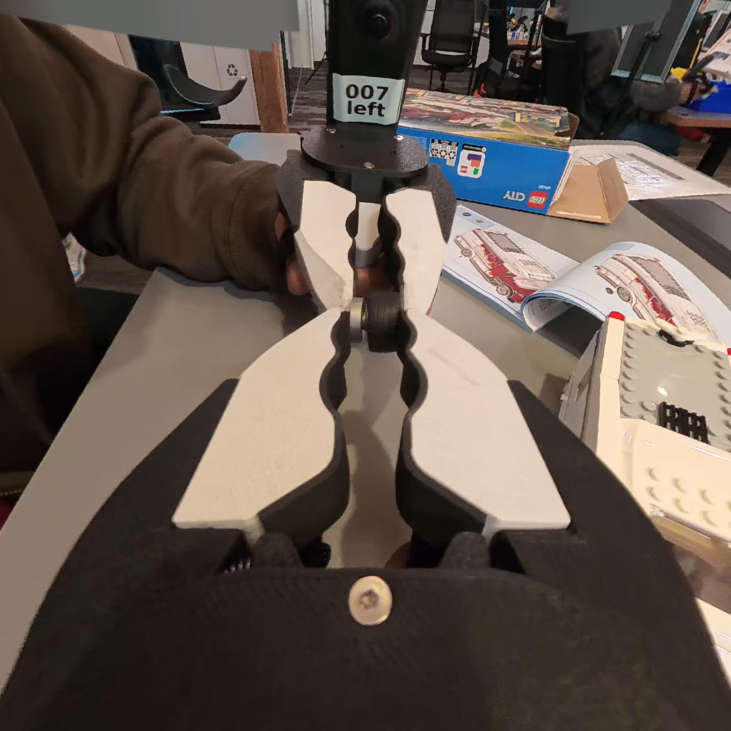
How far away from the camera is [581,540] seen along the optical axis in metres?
0.062

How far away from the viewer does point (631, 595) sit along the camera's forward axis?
5.5 centimetres

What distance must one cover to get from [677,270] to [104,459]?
43.2 cm

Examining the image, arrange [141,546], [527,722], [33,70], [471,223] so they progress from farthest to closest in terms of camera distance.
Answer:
1. [471,223]
2. [33,70]
3. [141,546]
4. [527,722]

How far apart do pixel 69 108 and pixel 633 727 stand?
1.346ft

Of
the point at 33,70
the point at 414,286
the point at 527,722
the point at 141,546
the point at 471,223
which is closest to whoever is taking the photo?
the point at 527,722

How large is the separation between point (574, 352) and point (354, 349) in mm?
174

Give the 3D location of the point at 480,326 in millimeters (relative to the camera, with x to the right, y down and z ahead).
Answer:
(97, -34, 309)

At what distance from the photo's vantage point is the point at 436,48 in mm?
3699

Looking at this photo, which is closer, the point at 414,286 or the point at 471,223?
the point at 414,286

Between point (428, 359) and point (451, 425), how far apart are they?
0.024 metres

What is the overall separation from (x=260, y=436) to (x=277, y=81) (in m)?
3.055

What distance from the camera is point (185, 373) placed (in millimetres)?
268

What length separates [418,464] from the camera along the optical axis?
0.074 meters

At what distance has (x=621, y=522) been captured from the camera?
6.4 centimetres

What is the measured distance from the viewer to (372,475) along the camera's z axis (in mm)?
219

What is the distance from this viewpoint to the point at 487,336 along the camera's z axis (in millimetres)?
301

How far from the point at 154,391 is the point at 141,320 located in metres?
0.080

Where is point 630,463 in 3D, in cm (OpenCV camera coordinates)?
(9.8, 3.5, 13.8)

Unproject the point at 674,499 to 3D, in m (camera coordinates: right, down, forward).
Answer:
(0.105, 0.045, 0.127)

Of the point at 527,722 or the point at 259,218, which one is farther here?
the point at 259,218

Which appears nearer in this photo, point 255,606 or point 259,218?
point 255,606

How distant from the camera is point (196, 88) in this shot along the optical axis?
1.729 feet
